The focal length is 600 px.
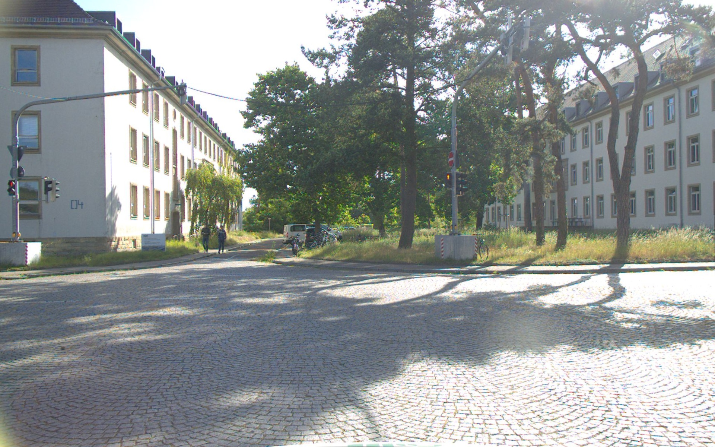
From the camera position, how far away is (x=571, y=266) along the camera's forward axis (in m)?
21.6

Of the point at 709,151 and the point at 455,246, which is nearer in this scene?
the point at 455,246

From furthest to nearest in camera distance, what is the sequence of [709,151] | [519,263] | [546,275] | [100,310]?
[709,151]
[519,263]
[546,275]
[100,310]

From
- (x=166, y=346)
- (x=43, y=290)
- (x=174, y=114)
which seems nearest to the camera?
(x=166, y=346)

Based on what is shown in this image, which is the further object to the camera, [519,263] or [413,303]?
[519,263]

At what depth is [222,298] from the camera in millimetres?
13078

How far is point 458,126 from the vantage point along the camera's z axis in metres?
26.2

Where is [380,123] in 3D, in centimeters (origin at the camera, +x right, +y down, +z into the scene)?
(73, -408, 2664)

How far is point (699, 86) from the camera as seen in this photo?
4433cm

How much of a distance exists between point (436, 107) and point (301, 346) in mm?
21399

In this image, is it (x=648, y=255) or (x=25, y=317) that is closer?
(x=25, y=317)

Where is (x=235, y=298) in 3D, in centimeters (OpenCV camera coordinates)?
(-278, 163, 1305)

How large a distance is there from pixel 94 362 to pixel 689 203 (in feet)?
157

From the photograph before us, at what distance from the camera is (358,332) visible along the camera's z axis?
877 centimetres

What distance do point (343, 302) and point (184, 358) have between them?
18.3ft

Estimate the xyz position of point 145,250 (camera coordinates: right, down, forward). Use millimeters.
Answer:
(-12152, 1618, 33597)

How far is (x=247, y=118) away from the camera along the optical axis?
42678 mm

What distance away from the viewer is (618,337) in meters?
8.41

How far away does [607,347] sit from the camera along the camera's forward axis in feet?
25.1

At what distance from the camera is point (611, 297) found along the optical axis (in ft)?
42.5

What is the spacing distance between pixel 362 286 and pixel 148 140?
3169cm

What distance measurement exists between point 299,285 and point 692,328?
950 cm

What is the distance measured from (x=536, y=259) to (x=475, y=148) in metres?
10.4
